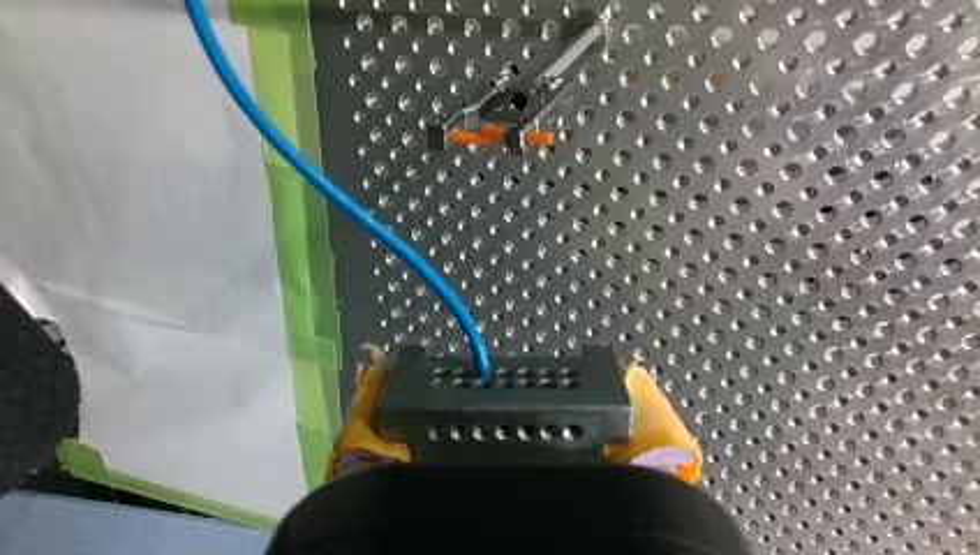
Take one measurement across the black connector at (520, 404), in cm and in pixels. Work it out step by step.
Real size ≈ 4.1 cm
Edge pixels: (380, 404), (629, 404)
Size in pixels = 629 − 380 = 249 px
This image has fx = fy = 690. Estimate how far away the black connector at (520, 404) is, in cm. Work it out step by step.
Depth = focal length × real size ÷ size in pixels = 690 × 4.1 ÷ 249 = 11.4 cm
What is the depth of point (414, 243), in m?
0.427
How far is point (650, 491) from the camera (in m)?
0.083
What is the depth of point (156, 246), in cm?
51.9
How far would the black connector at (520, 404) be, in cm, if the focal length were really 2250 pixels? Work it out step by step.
Depth = focal length × real size ÷ size in pixels = 2250 × 4.1 ÷ 249 = 37.0 cm
